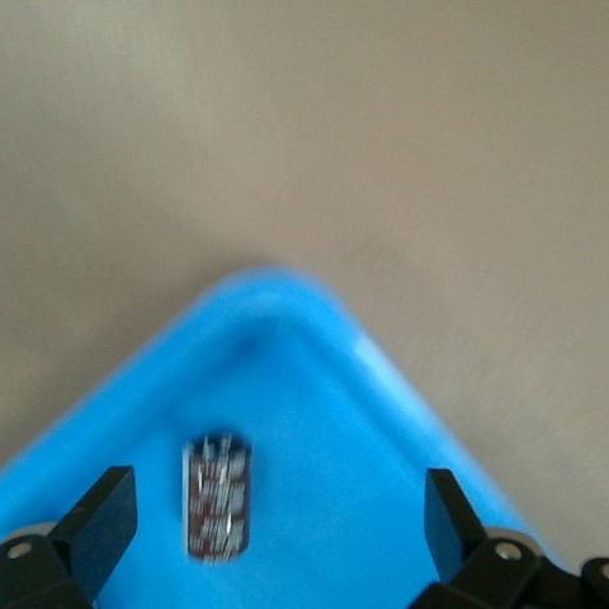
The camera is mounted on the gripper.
Q1. What's the fingertip-to-target distance if the target is the electrolytic capacitor?
a) 7.0 cm
b) 4.5 cm
A1. b

